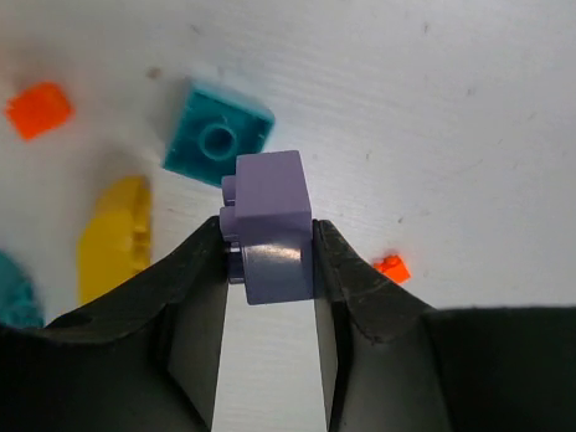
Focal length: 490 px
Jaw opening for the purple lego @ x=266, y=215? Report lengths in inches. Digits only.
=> 1.0
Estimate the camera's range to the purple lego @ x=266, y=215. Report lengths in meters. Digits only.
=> 0.133
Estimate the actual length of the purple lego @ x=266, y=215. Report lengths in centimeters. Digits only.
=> 4.6
